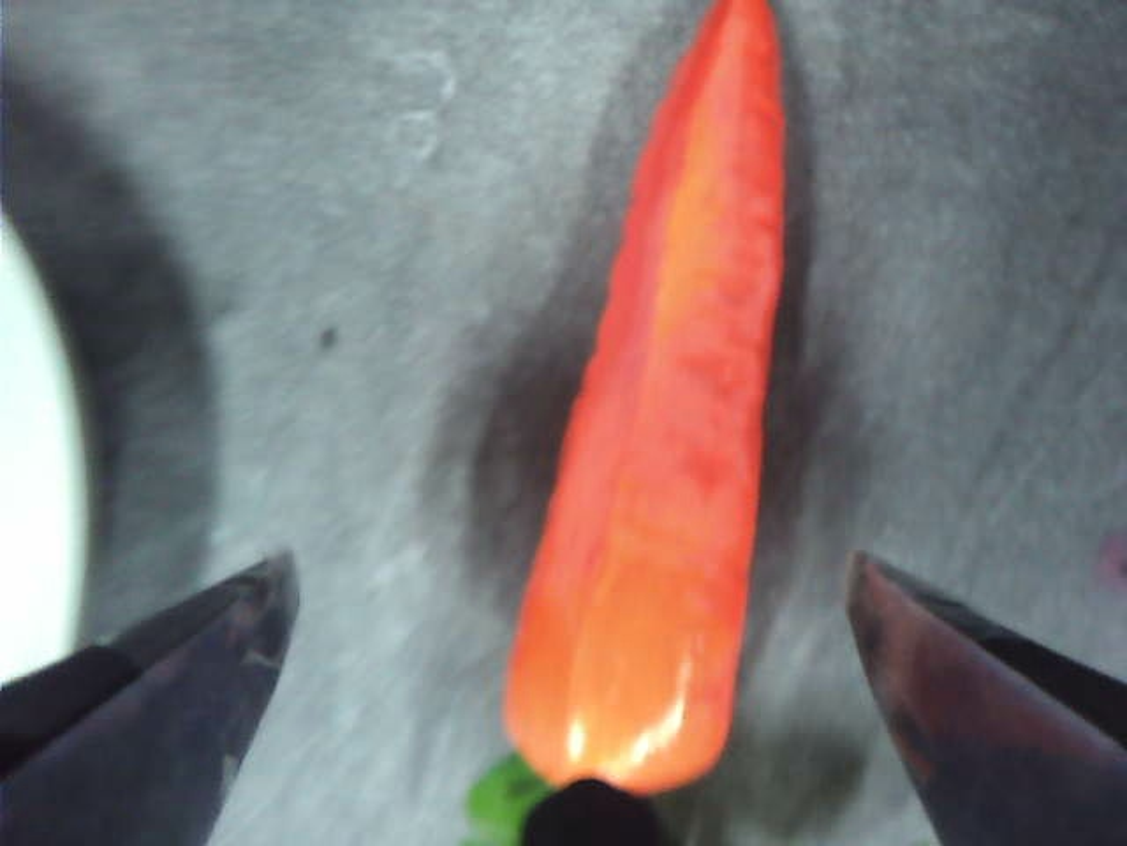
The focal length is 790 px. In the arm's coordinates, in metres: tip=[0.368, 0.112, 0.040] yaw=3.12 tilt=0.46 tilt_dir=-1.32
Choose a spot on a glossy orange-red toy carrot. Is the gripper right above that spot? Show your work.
Glossy orange-red toy carrot: pixel (620, 695)
Spot straight below the gripper: (576, 574)
Offset right in the picture: about 0.008 m
Offset up in the picture: about -0.017 m
Picture right, in the arm's axes = (cos(yaw), sin(yaw)) = (cos(3.12), sin(3.12)) = (-1.000, 0.022)
Picture up, in the arm's axes = (-sin(yaw), cos(yaw)) = (-0.022, -1.000)
Move = offset right * picture right + offset up * picture up = 0.008 * (-1.000, 0.022) + (-0.017) * (-0.022, -1.000) = (-0.008, 0.017) m
New position = tip + move = (0.368, 0.112) + (-0.008, 0.017) = (0.360, 0.129) m
Length of the move = sqrt((-0.008)^2 + 0.017^2) = 0.019 m
Lined up (within 0.02 m)? 0.019 < 0.02, so yes
